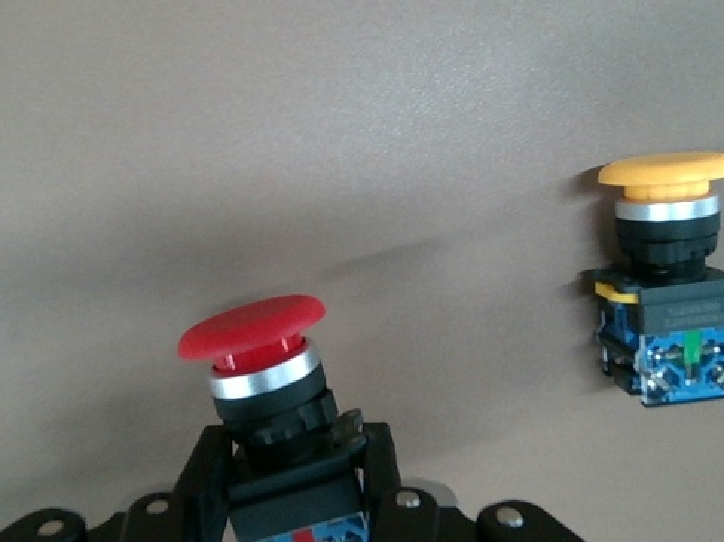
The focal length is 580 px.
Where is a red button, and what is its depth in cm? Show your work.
Location: (256, 336)
Edges: (188, 359), (324, 314)
Apparent size = sqrt((324 - 188)^2 + (359 - 314)^2) = 143 px
Real size ≈ 3.7 cm
Depth = focal length * real size / apparent size = 580 * 3.7 / 143 = 15.0 cm
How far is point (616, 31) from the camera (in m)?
0.194
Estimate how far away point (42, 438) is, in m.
0.208
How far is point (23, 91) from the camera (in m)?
0.193
